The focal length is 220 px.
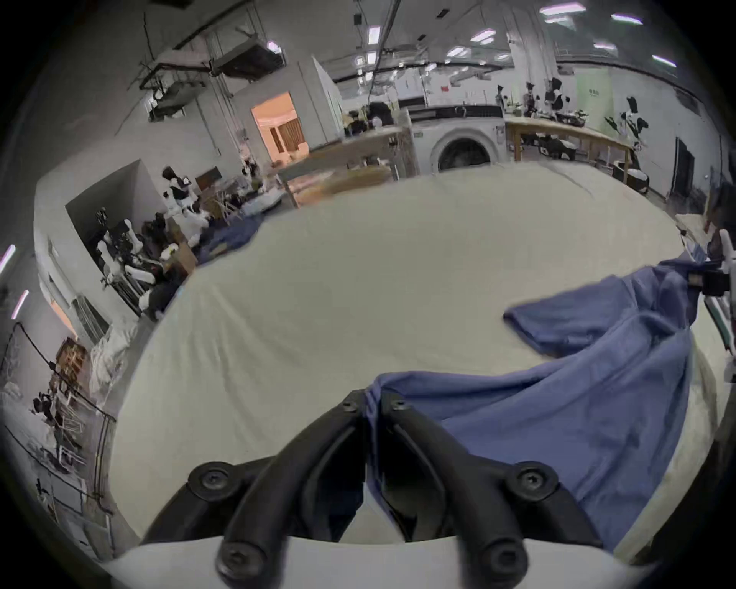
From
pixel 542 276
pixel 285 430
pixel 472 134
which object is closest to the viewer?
pixel 285 430

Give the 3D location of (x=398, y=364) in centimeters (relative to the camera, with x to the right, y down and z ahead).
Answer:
(3.7, 8.7, 26.3)

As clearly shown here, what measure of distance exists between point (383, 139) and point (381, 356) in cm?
123.1

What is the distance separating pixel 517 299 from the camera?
27.7cm

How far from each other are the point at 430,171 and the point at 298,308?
1144 mm

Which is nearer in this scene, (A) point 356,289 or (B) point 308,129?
(A) point 356,289

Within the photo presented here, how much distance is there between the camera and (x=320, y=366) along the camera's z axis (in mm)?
287

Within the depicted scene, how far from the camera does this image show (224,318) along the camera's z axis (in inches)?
16.56

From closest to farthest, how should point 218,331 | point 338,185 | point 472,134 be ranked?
1. point 218,331
2. point 472,134
3. point 338,185

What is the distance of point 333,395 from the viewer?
0.253 meters

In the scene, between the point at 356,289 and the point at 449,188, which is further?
the point at 449,188

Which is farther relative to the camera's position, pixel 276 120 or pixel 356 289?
pixel 276 120

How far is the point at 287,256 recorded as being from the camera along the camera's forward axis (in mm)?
538

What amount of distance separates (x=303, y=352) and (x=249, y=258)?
1.484 ft

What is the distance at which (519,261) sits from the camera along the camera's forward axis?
1.067 ft

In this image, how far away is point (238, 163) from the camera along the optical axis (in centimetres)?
413.2

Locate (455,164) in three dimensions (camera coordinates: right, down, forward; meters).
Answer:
(0.518, -0.774, 1.080)

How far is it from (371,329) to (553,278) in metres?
0.317

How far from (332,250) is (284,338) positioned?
246 mm

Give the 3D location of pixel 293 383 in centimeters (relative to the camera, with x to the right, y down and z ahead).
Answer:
(-10.5, 12.3, 27.7)

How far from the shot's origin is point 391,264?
1.331 ft

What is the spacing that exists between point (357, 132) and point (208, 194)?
3.535 metres

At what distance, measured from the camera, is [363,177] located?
57.50 inches
